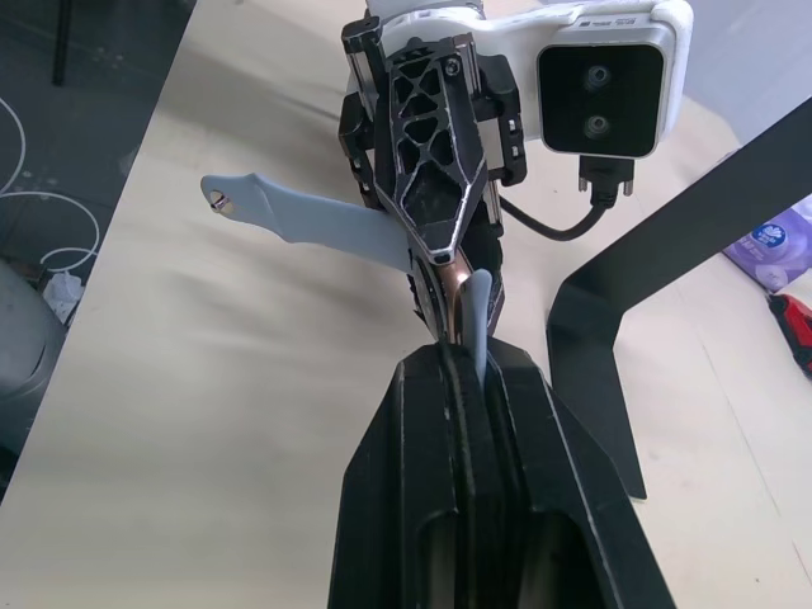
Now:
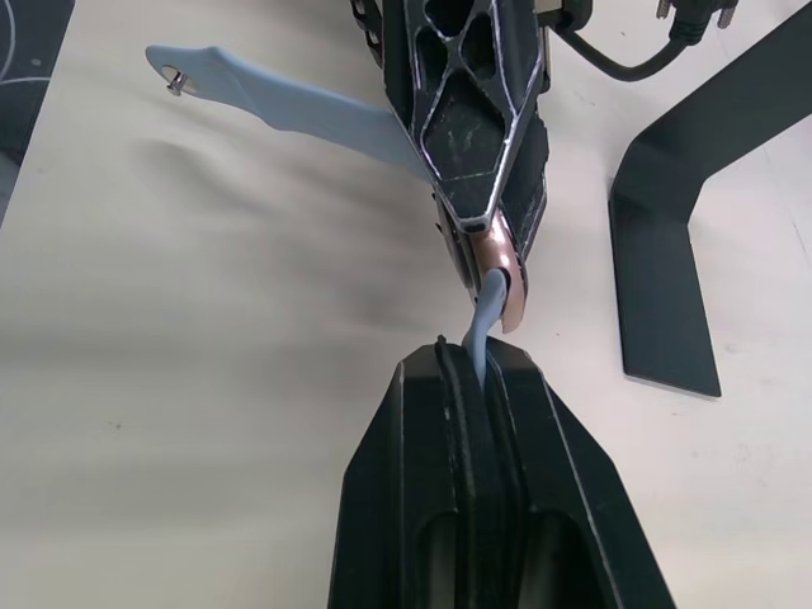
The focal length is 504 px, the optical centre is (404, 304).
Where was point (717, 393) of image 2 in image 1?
[643, 496]
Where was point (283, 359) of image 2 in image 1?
[278, 458]
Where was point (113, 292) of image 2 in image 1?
[145, 399]
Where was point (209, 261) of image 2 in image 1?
[222, 375]
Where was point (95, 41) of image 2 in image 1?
[144, 199]
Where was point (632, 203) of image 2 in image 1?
[565, 331]
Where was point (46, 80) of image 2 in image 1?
[105, 230]
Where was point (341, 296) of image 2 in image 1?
[327, 406]
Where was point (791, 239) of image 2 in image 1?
[701, 360]
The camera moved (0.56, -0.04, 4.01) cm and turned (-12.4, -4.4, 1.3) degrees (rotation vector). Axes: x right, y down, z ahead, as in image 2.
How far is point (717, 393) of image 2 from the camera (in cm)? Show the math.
In image 1: (643, 496)
Lens distortion: small
With the camera's turn undone = (643, 496) rotated by (12.4, 4.4, -1.3) degrees = (680, 378)
Shift in x = 680 - 717 = -37 px
Pixels from centre = 680 - 404 = 276 px
Depth = (focal length * move right - pixels from centre * move ahead) / shift = (504 * 0.56 - 276 * 4.01) / (-37) = (282.24 - 1106.76) / (-37) = -824.52 / (-37) = 22.3 cm
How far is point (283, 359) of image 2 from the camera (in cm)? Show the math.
In image 1: (278, 458)
Lens distortion: small
With the camera's turn undone = (278, 458) rotated by (12.4, 4.4, -1.3) degrees = (325, 345)
Shift in x = 325 - 283 = 42 px
Pixels from centre = 325 - 404 = -79 px
Depth = (focal length * move right - pixels from centre * move ahead) / shift = (504 * 0.56 - (-79) * 4.01) / 42 = (282.24 - (-316.79)) / 42 = 599.03 / 42 = 14.3 cm
